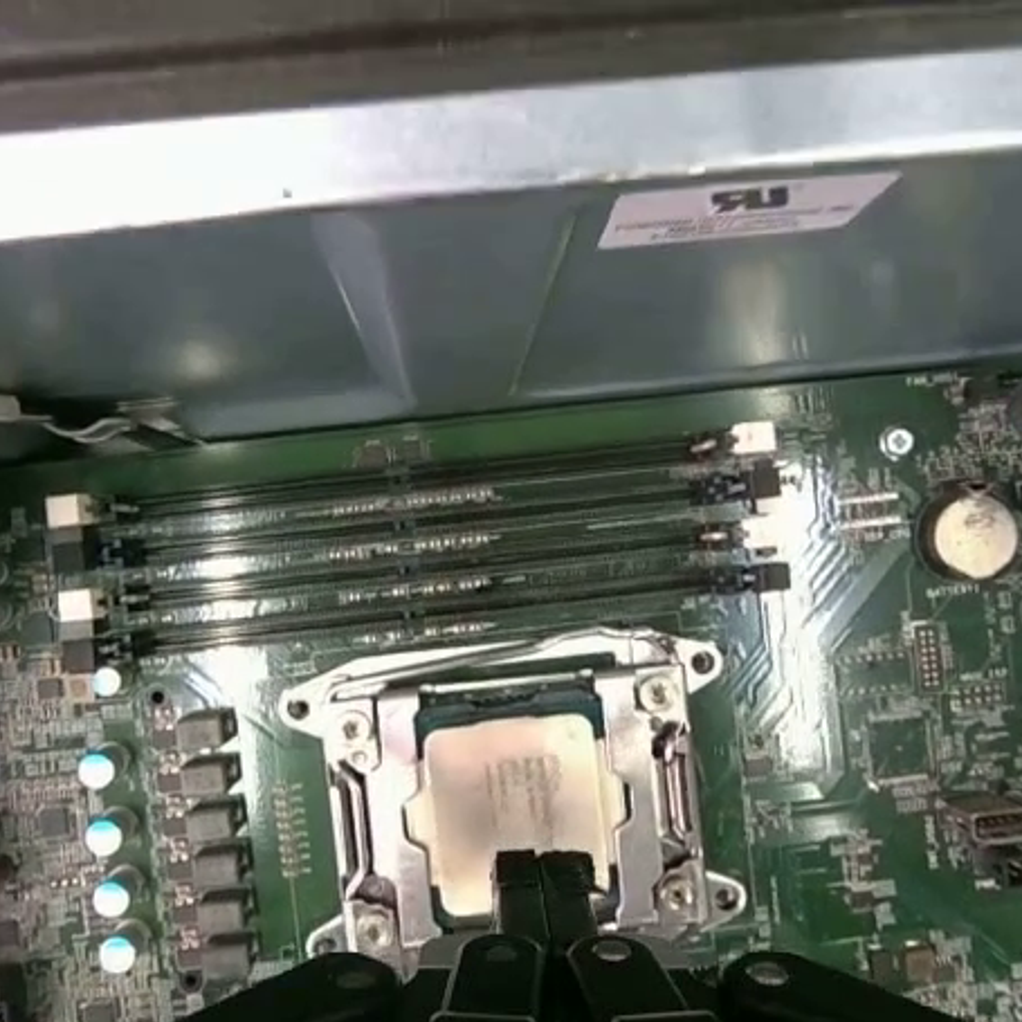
> Can you confirm whether the coin battery is wider than 2 inches? Answer yes or no.
no
> With the coin battery as the reference, is the cpu cover at (358, 791) to its left or right in the image?
left
> In image coordinates, must the coin battery move up or down to reach the cpu cover at (358, 791)?
down
